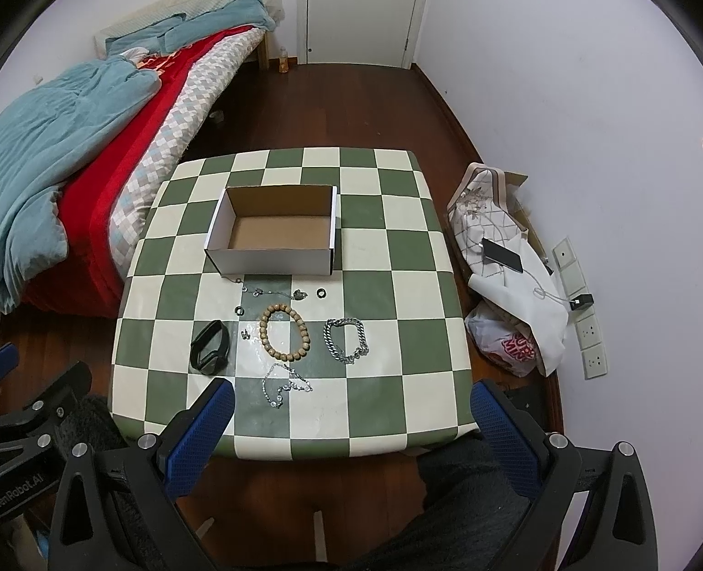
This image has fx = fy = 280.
How far away from the viewer does point [374, 480] sit, in m? Roughly is fine. Number only.
0.64
what is distance of point [285, 405] to the camera
(in m) Roughly is fine. Number only.
0.33
Determine whether point [584, 393] is positioned farther from the camera than point [402, 104].
Nope.
